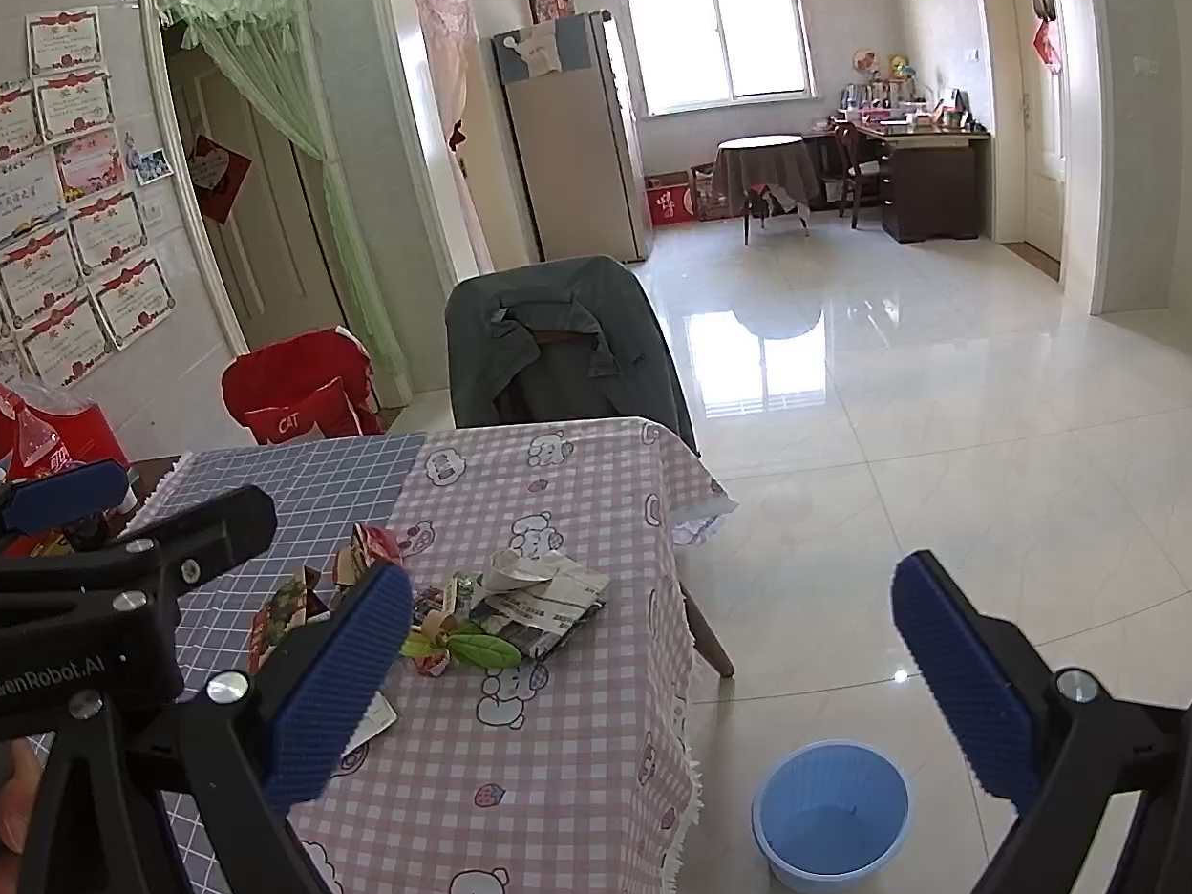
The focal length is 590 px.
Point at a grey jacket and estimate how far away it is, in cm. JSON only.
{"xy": [508, 366], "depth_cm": 145.6}
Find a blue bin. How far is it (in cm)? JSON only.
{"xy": [832, 810], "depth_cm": 83.2}
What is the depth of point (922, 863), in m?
0.724
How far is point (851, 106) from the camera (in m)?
4.472
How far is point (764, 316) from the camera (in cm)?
292.3
